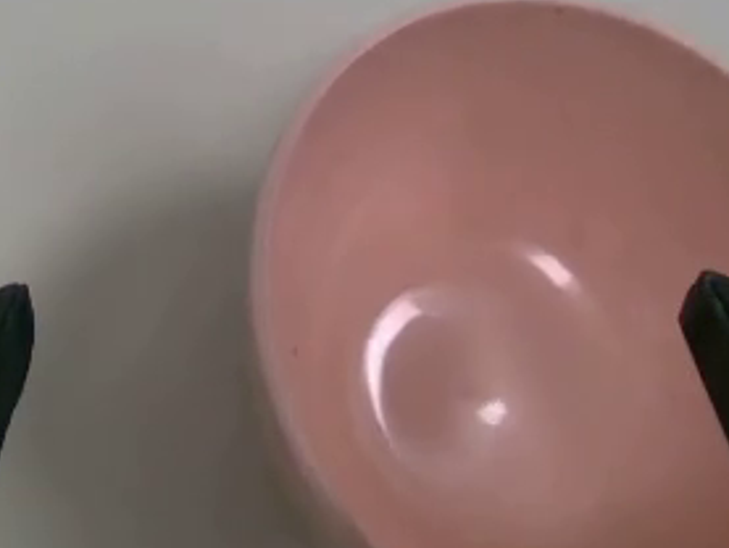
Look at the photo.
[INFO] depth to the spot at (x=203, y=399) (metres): 0.217
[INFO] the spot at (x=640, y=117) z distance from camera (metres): 0.223
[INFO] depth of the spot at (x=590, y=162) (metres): 0.232
